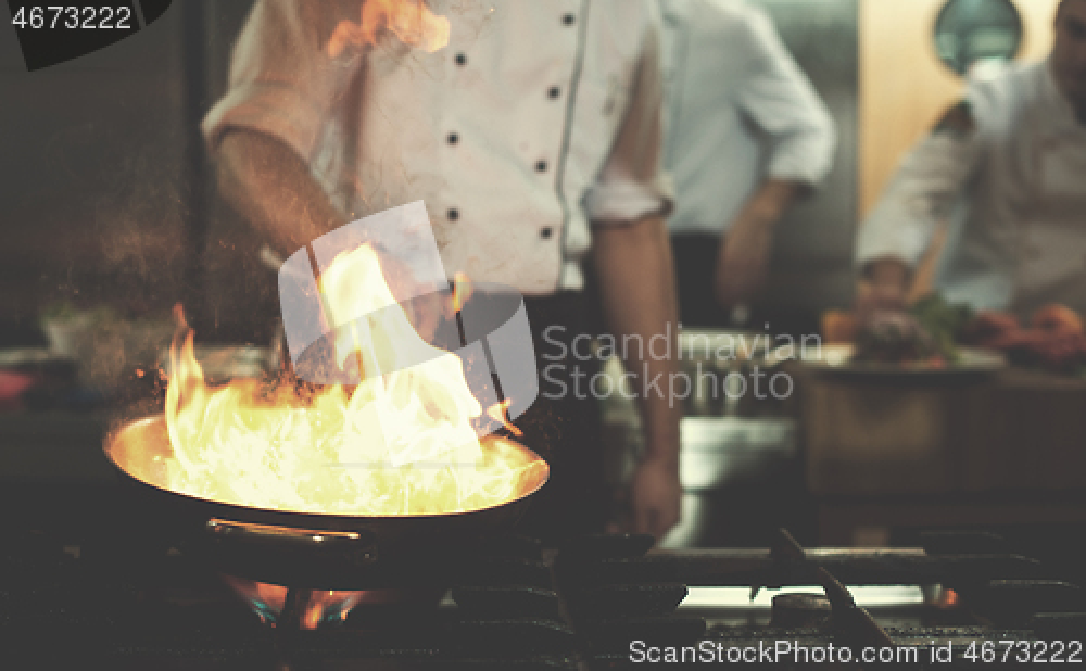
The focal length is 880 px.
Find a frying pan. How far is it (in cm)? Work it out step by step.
Location: (300, 533)
Opposite edges: (122, 480), (509, 528)
Size in the image = sqrt((509 - 122)^2 + (528 - 480)^2) = 390 px
Actual size ≈ 26.9 cm
Distance from the camera = focal length * actual size / size in the image = 880 * 26.9 / 390 = 60.7 cm
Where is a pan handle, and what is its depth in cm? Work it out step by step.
Location: (296, 539)
Opposite edges: (205, 528), (376, 548)
Size in the image = sqrt((376 - 205)^2 + (548 - 528)^2) = 172 px
Actual size ≈ 11.6 cm
Distance from the camera = focal length * actual size / size in the image = 880 * 11.6 / 172 = 59.3 cm
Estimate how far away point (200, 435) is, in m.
0.756
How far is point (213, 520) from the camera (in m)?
0.604
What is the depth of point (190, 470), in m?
0.718
